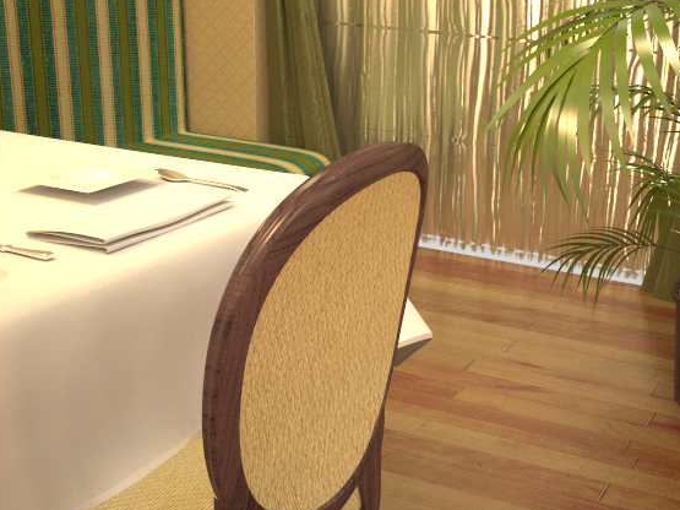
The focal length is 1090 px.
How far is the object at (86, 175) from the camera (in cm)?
172.1
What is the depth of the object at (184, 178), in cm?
177.1
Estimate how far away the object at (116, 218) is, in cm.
155.9
